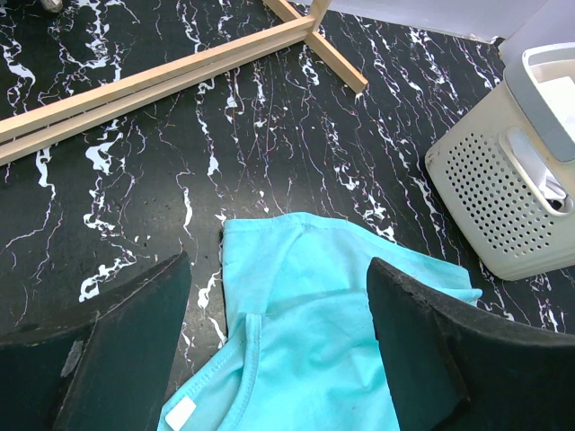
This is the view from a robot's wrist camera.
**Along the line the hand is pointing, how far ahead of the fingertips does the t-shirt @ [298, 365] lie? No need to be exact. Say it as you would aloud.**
Twenty-six millimetres.

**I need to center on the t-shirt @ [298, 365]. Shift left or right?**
Right.

